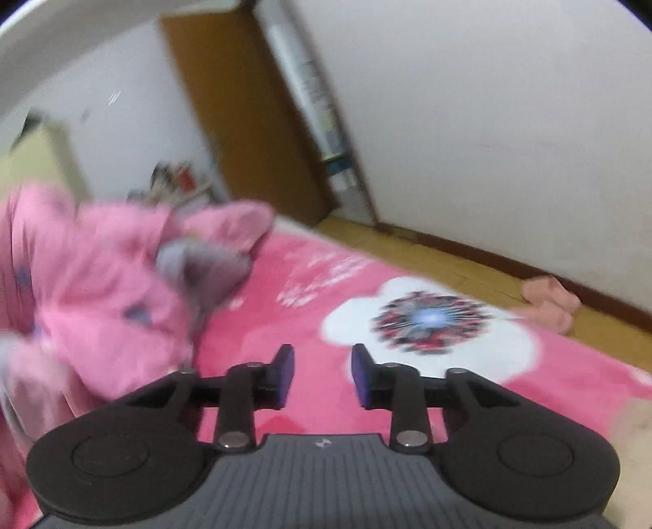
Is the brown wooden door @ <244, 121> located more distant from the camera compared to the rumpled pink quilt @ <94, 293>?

Yes

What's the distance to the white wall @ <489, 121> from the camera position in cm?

Approximately 79.9 cm

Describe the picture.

A black gripper is held over a bed with a pink floral sheet and a rumpled pink quilt, in a room with white walls and an open door.

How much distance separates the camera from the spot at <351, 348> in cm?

Approximately 36.1 cm

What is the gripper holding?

Nothing, it's empty

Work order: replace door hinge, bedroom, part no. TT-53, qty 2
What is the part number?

TT-53

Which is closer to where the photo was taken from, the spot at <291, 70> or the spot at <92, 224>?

The spot at <92, 224>

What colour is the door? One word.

Brown

